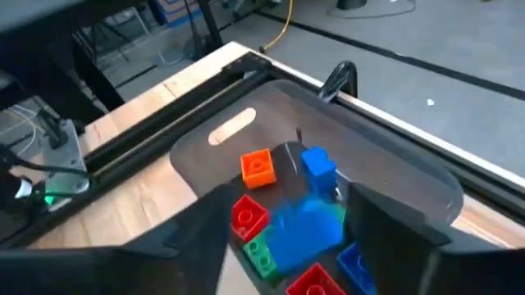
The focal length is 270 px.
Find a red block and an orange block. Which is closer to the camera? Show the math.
Red block: pixel (248, 215), depth ≈ 23.8 cm
Orange block: pixel (257, 167), depth ≈ 27.5 cm
Comparison: 23.8 < 27.5
Answer: red block
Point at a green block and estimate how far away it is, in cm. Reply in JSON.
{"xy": [262, 254], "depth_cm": 20.4}
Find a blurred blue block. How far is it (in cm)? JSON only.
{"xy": [305, 227], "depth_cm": 21.1}
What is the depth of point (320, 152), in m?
0.258
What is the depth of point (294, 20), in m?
2.443
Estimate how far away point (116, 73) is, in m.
2.497
